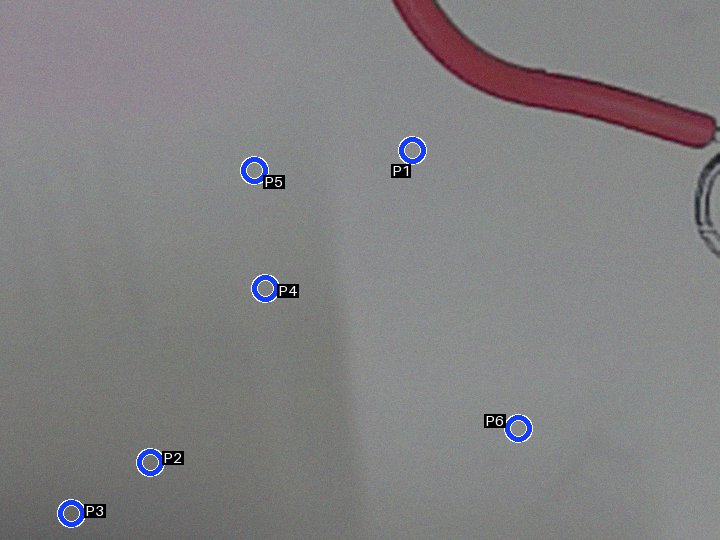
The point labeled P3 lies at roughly 313 millimetres from the camera.
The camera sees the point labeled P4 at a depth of 294 millimetres.
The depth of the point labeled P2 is 309 millimetres.
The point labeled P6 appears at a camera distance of 312 millimetres.
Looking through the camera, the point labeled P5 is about 284 millimetres away.
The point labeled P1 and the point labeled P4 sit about 31 millimetres from each other.
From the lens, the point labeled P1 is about 284 millimetres away.
